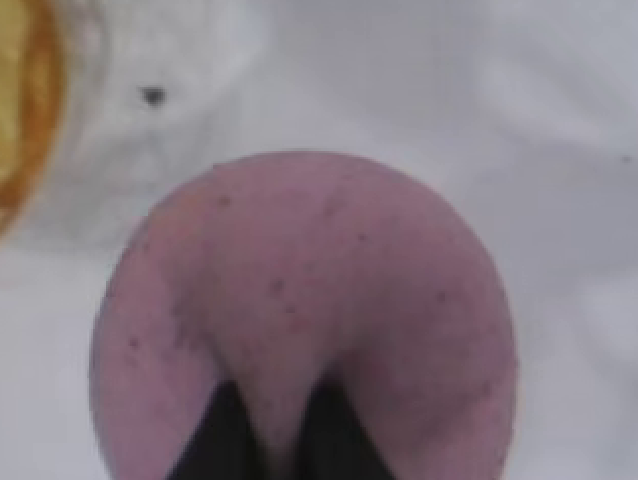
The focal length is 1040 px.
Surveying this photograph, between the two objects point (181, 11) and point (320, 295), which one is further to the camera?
point (181, 11)

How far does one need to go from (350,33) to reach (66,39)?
66 mm

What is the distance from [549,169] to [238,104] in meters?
0.074

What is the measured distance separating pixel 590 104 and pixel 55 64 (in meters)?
0.120

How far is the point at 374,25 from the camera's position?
0.235 m

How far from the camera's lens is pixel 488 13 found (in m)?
0.234

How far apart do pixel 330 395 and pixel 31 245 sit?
0.490 ft

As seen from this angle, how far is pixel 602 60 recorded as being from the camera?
9.29 inches

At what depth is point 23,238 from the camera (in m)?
0.250

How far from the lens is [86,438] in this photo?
26.3cm

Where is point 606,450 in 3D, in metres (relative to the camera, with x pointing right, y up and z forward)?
(0.070, -0.051, 0.260)

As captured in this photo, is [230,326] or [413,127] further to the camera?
[413,127]

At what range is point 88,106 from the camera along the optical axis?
0.792 ft

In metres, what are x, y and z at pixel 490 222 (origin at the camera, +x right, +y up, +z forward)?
(0.040, 0.004, 0.246)

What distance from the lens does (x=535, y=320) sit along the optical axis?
0.827ft

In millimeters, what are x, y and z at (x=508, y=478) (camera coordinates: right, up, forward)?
(47, -59, 262)

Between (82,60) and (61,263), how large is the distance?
0.050 m

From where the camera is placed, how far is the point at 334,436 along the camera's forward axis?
107mm

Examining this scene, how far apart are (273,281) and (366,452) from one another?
0.029 metres

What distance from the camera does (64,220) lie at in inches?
9.80

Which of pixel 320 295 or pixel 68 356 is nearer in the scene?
pixel 320 295
